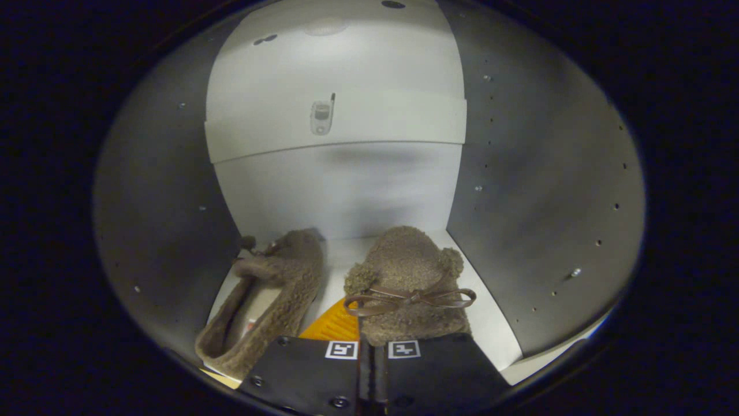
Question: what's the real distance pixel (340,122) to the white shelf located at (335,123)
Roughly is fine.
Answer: around 6 millimetres

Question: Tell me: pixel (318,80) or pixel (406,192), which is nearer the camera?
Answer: pixel (318,80)

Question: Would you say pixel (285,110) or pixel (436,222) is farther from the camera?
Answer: pixel (436,222)

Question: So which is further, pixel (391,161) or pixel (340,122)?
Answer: pixel (391,161)

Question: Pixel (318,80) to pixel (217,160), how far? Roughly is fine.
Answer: around 174 millimetres

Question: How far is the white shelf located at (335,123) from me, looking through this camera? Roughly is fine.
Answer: around 183 millimetres

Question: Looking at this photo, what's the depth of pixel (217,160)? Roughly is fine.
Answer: around 178 millimetres

